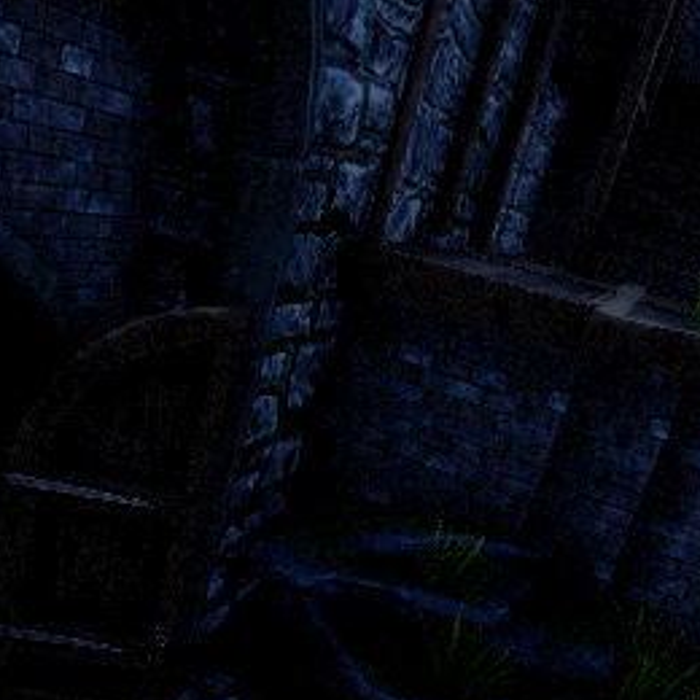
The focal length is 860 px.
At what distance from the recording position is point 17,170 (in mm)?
5221

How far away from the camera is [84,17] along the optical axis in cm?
542

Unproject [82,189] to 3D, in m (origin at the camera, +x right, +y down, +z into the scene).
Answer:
(-1.83, -1.06, 5.85)

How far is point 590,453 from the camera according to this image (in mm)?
8396

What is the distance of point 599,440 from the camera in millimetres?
8366

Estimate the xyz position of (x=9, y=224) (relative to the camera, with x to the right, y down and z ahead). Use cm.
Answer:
(-212, -75, 528)

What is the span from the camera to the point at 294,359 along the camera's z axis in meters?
7.82

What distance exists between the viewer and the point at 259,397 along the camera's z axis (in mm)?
7314

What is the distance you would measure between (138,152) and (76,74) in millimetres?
916

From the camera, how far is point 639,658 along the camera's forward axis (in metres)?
7.49

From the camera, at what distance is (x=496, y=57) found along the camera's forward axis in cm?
1028

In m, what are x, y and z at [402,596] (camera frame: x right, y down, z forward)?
(0.43, 2.13, 7.22)

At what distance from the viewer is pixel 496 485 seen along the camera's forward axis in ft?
27.7
